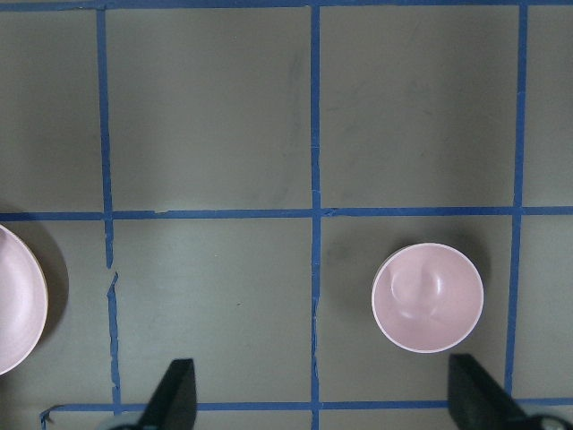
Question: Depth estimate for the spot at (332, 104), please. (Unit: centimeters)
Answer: 47.1 cm

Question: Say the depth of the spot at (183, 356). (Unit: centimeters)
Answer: 50.0 cm

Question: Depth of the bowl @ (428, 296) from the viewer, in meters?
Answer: 0.490 m

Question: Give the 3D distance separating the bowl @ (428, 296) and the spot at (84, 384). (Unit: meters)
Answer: 0.427 m

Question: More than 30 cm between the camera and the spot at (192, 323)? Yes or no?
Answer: yes

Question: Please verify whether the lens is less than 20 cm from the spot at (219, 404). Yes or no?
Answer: no

